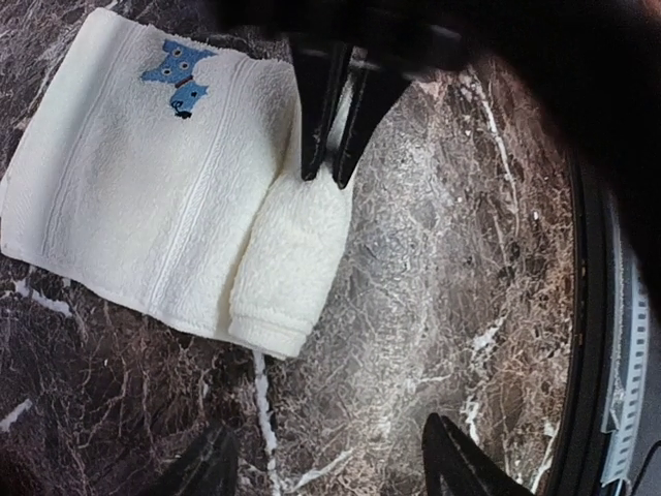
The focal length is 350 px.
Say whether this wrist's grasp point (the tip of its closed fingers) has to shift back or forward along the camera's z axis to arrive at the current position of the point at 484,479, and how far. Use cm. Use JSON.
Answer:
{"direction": "back", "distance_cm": 3.3}

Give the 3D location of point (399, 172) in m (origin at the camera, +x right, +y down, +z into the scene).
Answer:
(0.042, -0.042, 0.185)

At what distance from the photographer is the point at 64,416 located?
0.419ft

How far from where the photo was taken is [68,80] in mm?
145

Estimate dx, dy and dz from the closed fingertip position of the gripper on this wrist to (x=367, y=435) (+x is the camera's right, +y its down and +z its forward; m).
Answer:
(0.020, 0.039, 0.067)

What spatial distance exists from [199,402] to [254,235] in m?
0.08

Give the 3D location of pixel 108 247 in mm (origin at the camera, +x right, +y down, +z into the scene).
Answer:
(-100, -1, 147)

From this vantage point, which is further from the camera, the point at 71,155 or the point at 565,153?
the point at 565,153

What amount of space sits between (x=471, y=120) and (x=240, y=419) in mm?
217

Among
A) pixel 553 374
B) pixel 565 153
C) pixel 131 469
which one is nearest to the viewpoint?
pixel 131 469

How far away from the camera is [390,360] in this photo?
16.8 cm

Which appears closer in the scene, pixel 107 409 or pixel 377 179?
pixel 107 409

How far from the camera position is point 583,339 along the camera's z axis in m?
0.20

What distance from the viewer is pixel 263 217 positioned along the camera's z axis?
142mm

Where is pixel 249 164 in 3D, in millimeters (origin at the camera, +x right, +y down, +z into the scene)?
(-34, -40, 163)

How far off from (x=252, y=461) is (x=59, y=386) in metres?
0.10

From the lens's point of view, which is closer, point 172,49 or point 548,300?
point 172,49

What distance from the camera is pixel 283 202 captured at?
0.14 meters

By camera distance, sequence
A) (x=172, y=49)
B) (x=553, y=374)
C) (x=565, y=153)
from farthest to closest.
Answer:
(x=565, y=153) → (x=553, y=374) → (x=172, y=49)

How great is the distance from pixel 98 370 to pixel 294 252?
4.30 inches

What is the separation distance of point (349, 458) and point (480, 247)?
0.442 feet

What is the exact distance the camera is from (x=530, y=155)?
0.21 metres

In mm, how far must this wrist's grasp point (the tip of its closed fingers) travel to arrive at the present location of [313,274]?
61

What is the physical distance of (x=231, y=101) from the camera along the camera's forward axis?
16.9cm

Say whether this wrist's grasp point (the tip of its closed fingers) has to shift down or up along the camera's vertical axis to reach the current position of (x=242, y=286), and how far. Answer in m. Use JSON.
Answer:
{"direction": "up", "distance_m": 0.040}

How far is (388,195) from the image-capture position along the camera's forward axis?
0.596 feet

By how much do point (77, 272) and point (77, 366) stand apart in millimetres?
45
